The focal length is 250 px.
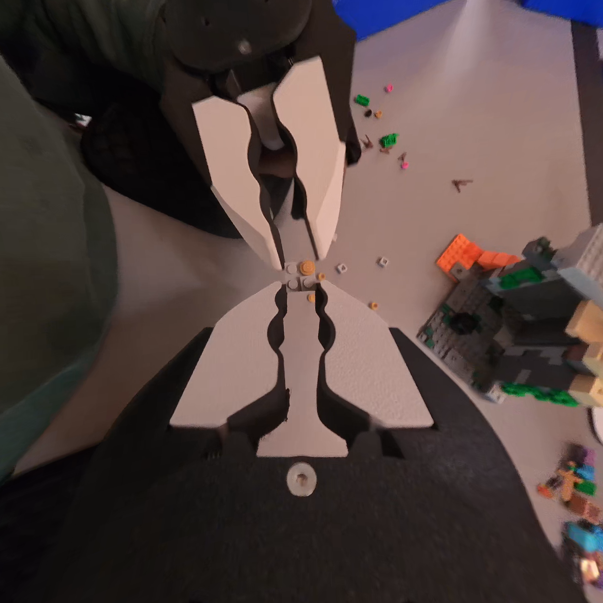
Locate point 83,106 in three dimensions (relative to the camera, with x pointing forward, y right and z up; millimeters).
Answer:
(267, -231, 206)

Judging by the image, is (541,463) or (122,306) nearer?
(122,306)

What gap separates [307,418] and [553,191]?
0.410 metres

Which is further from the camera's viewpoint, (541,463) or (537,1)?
(537,1)

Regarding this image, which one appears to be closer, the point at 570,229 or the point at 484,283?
the point at 484,283

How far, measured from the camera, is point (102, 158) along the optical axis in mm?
219

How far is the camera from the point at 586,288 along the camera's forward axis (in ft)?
0.618

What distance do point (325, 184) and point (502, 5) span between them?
0.529 metres

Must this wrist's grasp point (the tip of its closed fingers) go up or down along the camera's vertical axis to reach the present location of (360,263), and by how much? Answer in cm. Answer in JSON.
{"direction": "up", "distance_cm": 3.1}

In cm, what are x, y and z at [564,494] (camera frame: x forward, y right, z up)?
(24.4, 25.4, -18.6)

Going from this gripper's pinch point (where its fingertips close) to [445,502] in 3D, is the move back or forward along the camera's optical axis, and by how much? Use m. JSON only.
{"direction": "back", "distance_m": 0.098}

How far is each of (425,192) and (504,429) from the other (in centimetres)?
26.3

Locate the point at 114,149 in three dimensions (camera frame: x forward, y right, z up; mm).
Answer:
(221, -163, 133)

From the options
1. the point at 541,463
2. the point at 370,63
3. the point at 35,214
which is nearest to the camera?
the point at 35,214

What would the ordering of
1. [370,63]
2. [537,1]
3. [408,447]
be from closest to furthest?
[408,447] < [370,63] < [537,1]

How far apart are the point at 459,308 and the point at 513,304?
5.9 cm

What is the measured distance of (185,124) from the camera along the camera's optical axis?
12.6cm

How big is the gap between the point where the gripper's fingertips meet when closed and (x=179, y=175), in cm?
17.2

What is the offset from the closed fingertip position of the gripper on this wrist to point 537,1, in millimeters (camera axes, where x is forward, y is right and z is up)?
(219, 339, 422)

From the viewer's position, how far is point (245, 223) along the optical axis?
0.419 ft

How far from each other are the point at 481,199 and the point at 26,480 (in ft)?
1.614

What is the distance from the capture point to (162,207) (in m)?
0.229

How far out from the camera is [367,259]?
264 mm

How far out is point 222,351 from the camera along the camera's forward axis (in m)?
0.084

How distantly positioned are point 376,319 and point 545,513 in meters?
0.325

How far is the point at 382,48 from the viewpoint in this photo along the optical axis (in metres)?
0.317

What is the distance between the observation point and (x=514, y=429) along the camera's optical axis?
0.843ft
